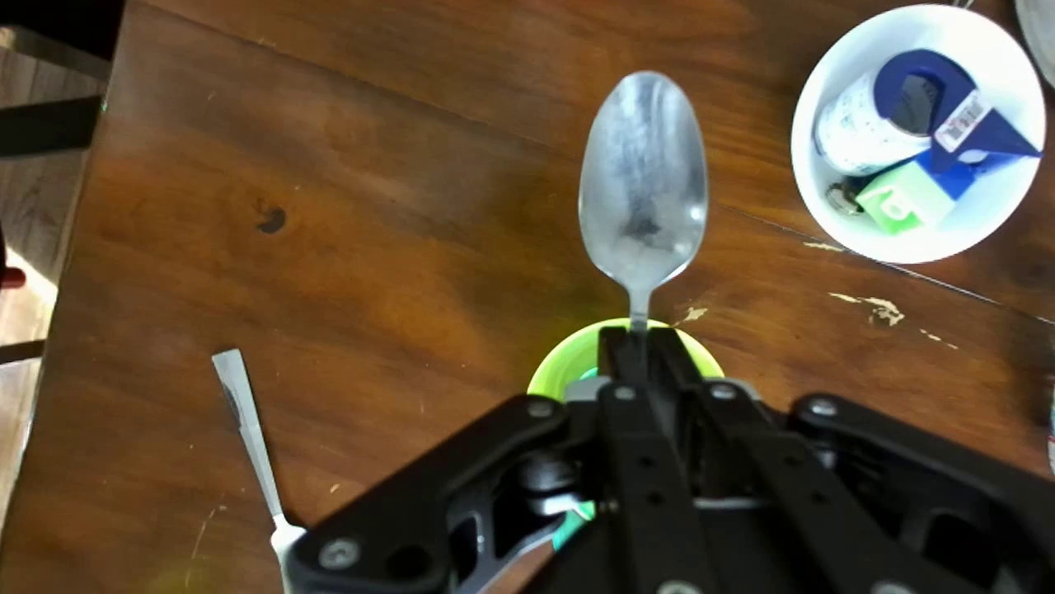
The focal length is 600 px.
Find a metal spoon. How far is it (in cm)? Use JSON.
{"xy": [643, 174], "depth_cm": 17.3}
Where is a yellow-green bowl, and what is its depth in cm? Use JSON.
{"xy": [560, 364], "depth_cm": 34.0}
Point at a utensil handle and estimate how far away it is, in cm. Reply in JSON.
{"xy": [251, 438], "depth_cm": 39.1}
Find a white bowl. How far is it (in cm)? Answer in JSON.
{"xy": [812, 148], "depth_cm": 34.6}
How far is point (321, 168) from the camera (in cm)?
36.8
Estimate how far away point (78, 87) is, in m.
1.149
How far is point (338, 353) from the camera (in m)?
0.385
